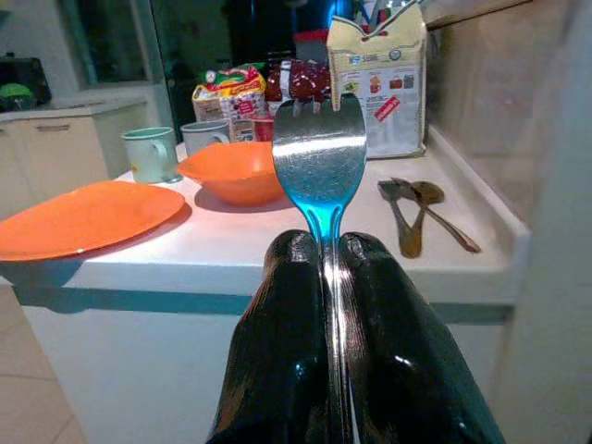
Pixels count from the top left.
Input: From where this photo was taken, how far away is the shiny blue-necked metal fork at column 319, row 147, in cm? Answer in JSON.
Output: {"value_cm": 11.5}
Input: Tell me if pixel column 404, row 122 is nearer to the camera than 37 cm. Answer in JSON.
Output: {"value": false}
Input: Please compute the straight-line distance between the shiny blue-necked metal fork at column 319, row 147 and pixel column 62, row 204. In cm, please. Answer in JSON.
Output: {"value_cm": 52.6}
